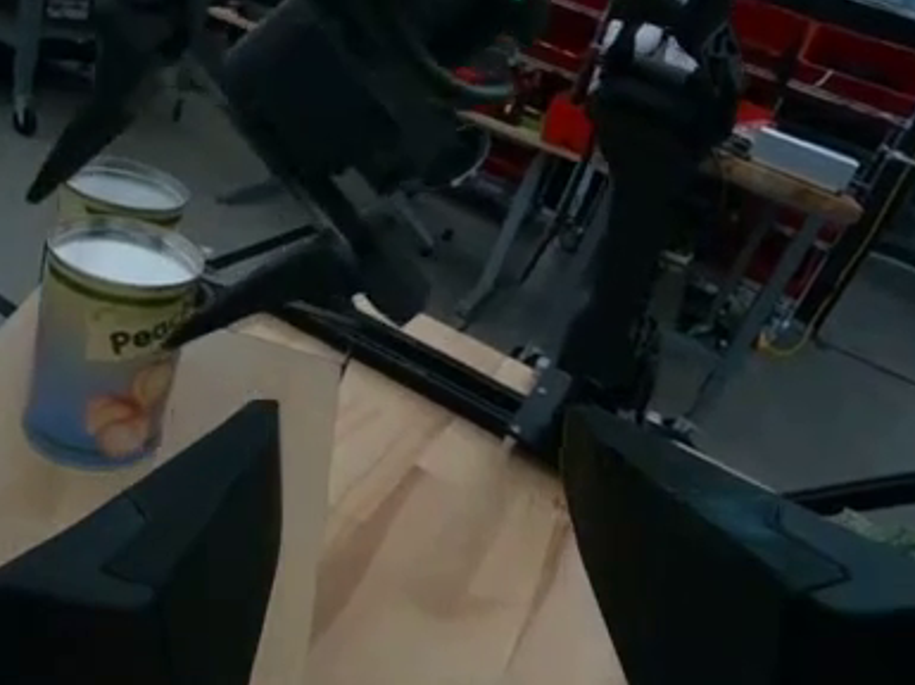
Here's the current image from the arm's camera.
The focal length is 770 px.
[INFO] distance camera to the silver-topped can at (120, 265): 32 cm.
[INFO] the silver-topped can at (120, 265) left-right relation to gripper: Left.
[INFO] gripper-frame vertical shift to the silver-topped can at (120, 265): Down: 4 cm.
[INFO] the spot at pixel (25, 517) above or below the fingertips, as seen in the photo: Below.
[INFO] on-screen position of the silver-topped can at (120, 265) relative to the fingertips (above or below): Above.
